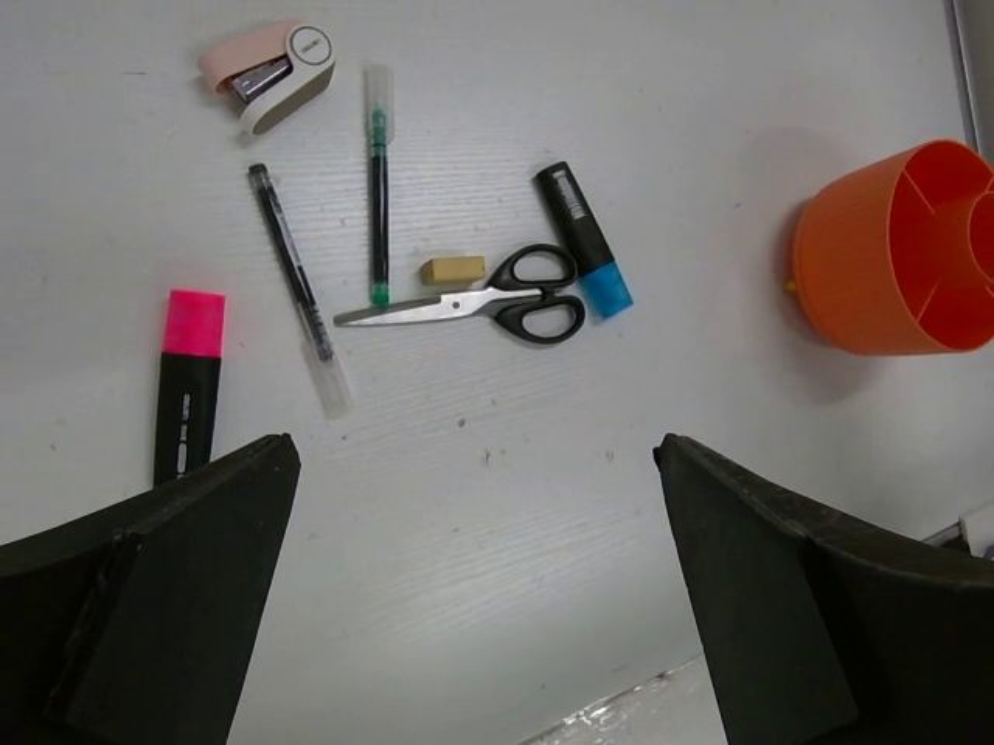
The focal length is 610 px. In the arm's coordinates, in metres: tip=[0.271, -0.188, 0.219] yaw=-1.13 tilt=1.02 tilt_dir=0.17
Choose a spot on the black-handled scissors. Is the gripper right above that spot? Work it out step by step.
Black-handled scissors: at (508, 298)
Where the gripper would land: (346, 436)
Error right in the picture: about 0.097 m
Error up in the picture: about 0.084 m
Picture right, in the arm's axes = (cos(yaw), sin(yaw)) = (cos(-1.13), sin(-1.13)) = (0.427, -0.904)
Picture up, in the arm's axes = (-sin(yaw), cos(yaw)) = (0.904, 0.427)
Move = error right * picture right + error up * picture up = 0.097 * (0.427, -0.904) + 0.084 * (0.904, 0.427) = (0.117, -0.052) m
Target = tip + move = (0.271, -0.188) + (0.117, -0.052) = (0.388, -0.240) m
Distance to move = sqrt(0.117^2 + (-0.052)^2) = 0.128 m
Lined up (within 0.02 m)? 0.128 >= 0.02, so no
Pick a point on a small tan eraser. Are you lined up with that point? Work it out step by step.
Small tan eraser: at (460, 270)
Where the gripper would land: (346, 436)
Error right in the picture: about 0.060 m
Error up in the picture: about 0.094 m
Picture right, in the arm's axes = (cos(yaw), sin(yaw)) = (cos(-1.13), sin(-1.13)) = (0.427, -0.904)
Picture up, in the arm's axes = (-sin(yaw), cos(yaw)) = (0.904, 0.427)
Move = error right * picture right + error up * picture up = 0.060 * (0.427, -0.904) + 0.094 * (0.904, 0.427) = (0.111, -0.014) m
Target = tip + move = (0.271, -0.188) + (0.111, -0.014) = (0.382, -0.202) m
Distance to move = sqrt(0.111^2 + (-0.014)^2) = 0.112 m
Lined up (within 0.02 m)? 0.112 >= 0.02, so no
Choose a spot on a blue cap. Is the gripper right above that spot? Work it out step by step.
Blue cap: at (606, 287)
Where the gripper would land: (346, 436)
Error right in the picture: about 0.163 m
Error up in the picture: about 0.095 m
Picture right, in the arm's axes = (cos(yaw), sin(yaw)) = (cos(-1.13), sin(-1.13)) = (0.427, -0.904)
Picture up, in the arm's axes = (-sin(yaw), cos(yaw)) = (0.904, 0.427)
Move = error right * picture right + error up * picture up = 0.163 * (0.427, -0.904) + 0.095 * (0.904, 0.427) = (0.155, -0.107) m
Target = tip + move = (0.271, -0.188) + (0.155, -0.107) = (0.426, -0.295) m
Distance to move = sqrt(0.155^2 + (-0.107)^2) = 0.188 m
Lined up (within 0.02 m)? 0.188 >= 0.02, so no
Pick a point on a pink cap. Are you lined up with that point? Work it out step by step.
Pink cap: at (194, 322)
Where the gripper would land: (346, 436)
Error right in the picture: about -0.078 m
Error up in the picture: about 0.058 m
Picture right, in the arm's axes = (cos(yaw), sin(yaw)) = (cos(-1.13), sin(-1.13)) = (0.427, -0.904)
Picture up, in the arm's axes = (-sin(yaw), cos(yaw)) = (0.904, 0.427)
Move = error right * picture right + error up * picture up = -0.078 * (0.427, -0.904) + 0.058 * (0.904, 0.427) = (0.019, 0.095) m
Target = tip + move = (0.271, -0.188) + (0.019, 0.095) = (0.290, -0.093) m
Distance to move = sqrt(0.019^2 + 0.095^2) = 0.097 m
Lined up (within 0.02 m)? 0.097 >= 0.02, so no
